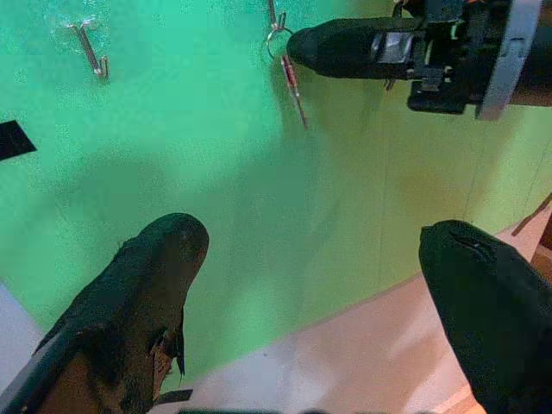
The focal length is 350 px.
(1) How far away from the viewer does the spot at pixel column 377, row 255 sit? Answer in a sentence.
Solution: The spot at pixel column 377, row 255 lies at roughly 35.8 centimeters from the camera.
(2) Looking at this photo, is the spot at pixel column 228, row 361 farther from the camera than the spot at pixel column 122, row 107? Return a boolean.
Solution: true
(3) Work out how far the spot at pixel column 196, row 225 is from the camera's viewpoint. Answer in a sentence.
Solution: The spot at pixel column 196, row 225 appears at a camera distance of 9.6 centimeters.
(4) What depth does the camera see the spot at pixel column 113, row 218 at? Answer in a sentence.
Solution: Along the camera's viewing axis, the spot at pixel column 113, row 218 is 21.5 centimeters out.
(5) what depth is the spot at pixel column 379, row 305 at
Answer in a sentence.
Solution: The distance between the lens and the spot at pixel column 379, row 305 is 41.4 centimeters.
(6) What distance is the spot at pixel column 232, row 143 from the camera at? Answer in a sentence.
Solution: From the look of it, the spot at pixel column 232, row 143 is 22.6 centimeters from the camera.
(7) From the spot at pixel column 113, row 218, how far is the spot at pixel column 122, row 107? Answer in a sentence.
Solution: The real-world distance between the spot at pixel column 113, row 218 and the spot at pixel column 122, row 107 is approximately 6.9 centimeters.
